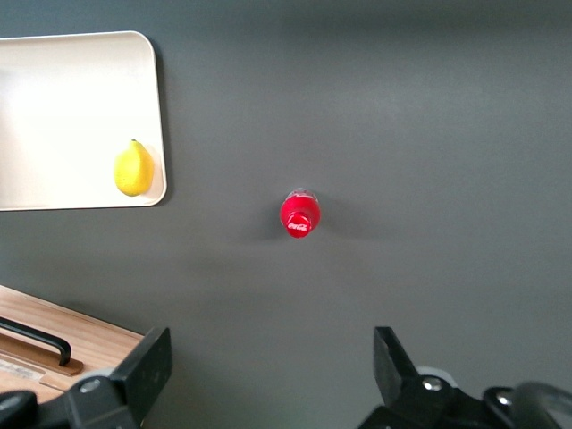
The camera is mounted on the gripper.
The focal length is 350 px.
Measuring each object's horizontal distance from the right edge of the image, which is closer, the yellow lemon or the small slim red coke bottle seen at [300, 207]? -> The small slim red coke bottle
Is there more horizontal room between the yellow lemon and the left edge of the photo than between it and the right edge? -> No
